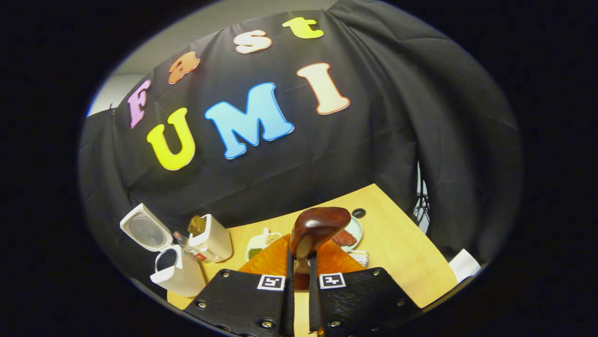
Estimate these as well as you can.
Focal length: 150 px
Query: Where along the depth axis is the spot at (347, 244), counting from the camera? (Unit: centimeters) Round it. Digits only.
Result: 40
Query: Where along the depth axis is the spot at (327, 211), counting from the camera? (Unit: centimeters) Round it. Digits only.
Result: 8
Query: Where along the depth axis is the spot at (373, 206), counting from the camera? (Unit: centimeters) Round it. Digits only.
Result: 53
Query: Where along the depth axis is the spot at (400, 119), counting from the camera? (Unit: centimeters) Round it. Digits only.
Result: 57
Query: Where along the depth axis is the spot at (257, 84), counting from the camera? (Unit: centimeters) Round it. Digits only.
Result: 56
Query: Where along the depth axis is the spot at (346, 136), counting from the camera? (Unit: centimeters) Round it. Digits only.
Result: 68
